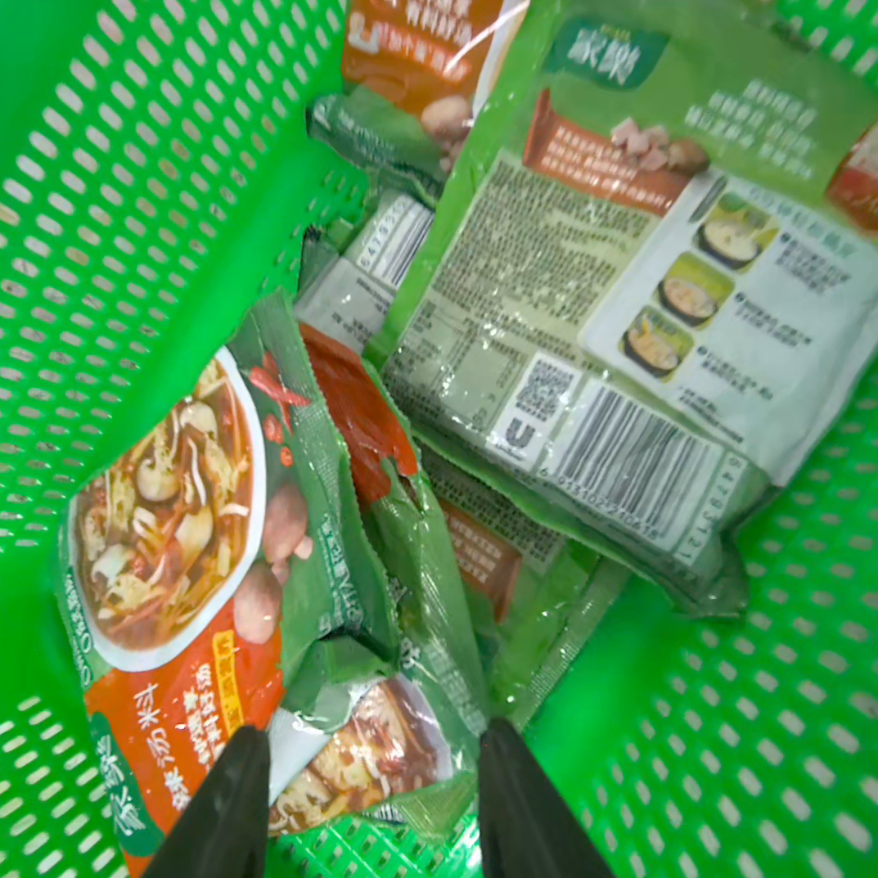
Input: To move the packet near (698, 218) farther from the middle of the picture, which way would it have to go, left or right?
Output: right
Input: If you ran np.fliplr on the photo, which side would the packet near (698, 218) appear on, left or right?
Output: left
